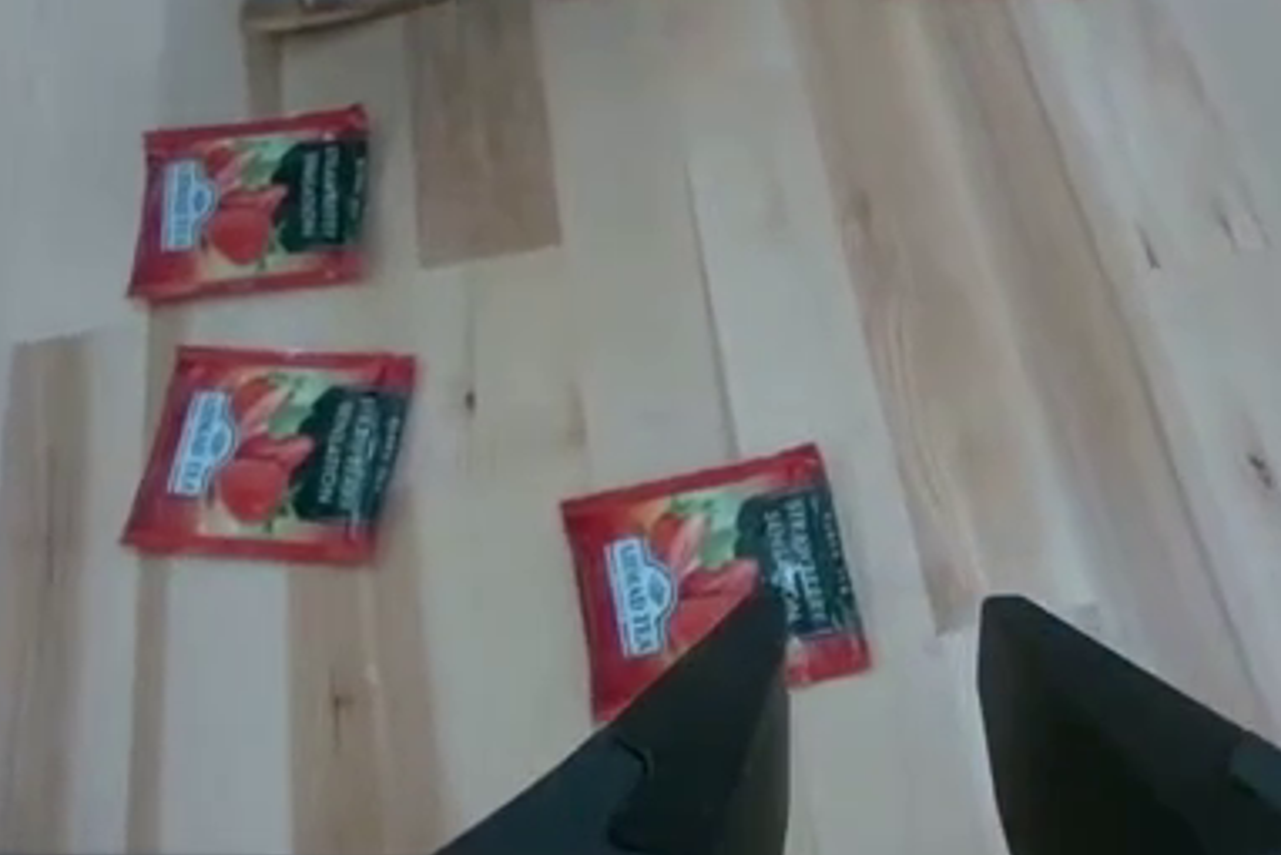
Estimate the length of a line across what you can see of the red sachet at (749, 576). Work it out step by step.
Physical span: about 7.3 cm
Endpoints: (583, 615), (844, 555)
Span in the image = sqrt((844 - 583)^2 + (615 - 555)^2) = 268 px
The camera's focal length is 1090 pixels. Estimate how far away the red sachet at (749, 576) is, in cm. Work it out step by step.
Depth = focal length * physical span / span in the image = 1090 * 7.3 / 268 = 29.7 cm
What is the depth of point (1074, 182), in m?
0.351
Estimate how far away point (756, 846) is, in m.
0.079
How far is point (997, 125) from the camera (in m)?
0.360
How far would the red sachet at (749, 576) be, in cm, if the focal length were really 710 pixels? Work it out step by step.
Depth = focal length * physical span / span in the image = 710 * 7.3 / 268 = 19.3 cm
